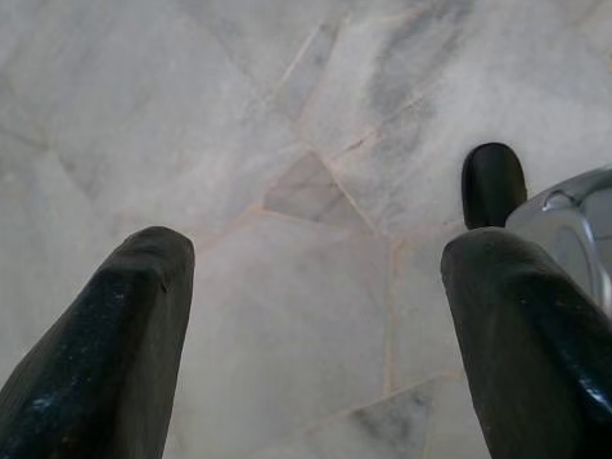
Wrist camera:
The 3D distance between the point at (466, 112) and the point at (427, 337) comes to 27.8 cm.
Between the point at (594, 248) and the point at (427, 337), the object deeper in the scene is the point at (427, 337).
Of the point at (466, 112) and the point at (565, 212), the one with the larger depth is the point at (466, 112).
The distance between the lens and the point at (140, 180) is 70.0 cm.
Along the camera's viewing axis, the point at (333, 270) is 66.5 cm out.
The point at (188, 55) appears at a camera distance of 67.4 cm.
